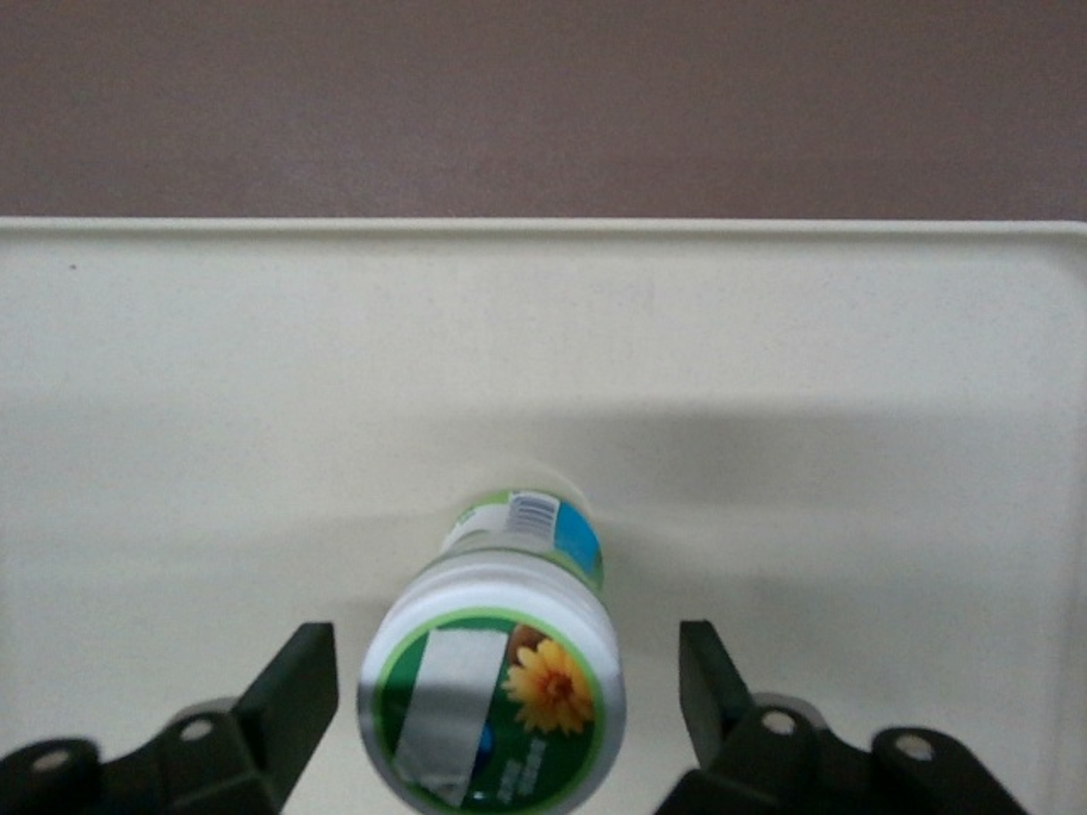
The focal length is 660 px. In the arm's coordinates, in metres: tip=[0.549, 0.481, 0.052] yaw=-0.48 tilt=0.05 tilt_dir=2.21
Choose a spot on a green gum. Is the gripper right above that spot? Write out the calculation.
Green gum: at (493, 681)
Going straight down, the gripper lands at: (510, 633)
Error right in the image: about -0.001 m
Error up in the image: about 0.002 m
Image right, in the arm's axes = (cos(yaw), sin(yaw)) = (cos(-0.48), sin(-0.48)) = (0.887, -0.462)
Image up, in the arm's axes = (-sin(yaw), cos(yaw)) = (0.462, 0.887)
Move = error right * image right + error up * image up = -0.001 * (0.887, -0.462) + 0.002 * (0.462, 0.887) = (0.000, 0.002) m
Goal = tip + move = (0.549, 0.481) + (0.000, 0.002) = (0.549, 0.483) m
Length of the move = sqrt(0.000^2 + 0.002^2) = 0.002 m
Lined up (within 0.02 m)? 0.002 < 0.02, so yes
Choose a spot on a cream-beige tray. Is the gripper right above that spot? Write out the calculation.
Cream-beige tray: at (204, 425)
Going straight down, the gripper lands at: (510, 633)
Error right in the image: about -0.104 m
Error up in the image: about 0.044 m
Image right, in the arm's axes = (cos(yaw), sin(yaw)) = (cos(-0.48), sin(-0.48)) = (0.887, -0.462)
Image up, in the arm's axes = (-sin(yaw), cos(yaw)) = (0.462, 0.887)
Move = error right * image right + error up * image up = -0.104 * (0.887, -0.462) + 0.044 * (0.462, 0.887) = (-0.072, 0.087) m
Goal = tip + move = (0.549, 0.481) + (-0.072, 0.087) = (0.477, 0.568) m
Length of the move = sqrt((-0.072)^2 + 0.087^2) = 0.113 m
Lined up (within 0.02 m)? 0.113 >= 0.02, so no
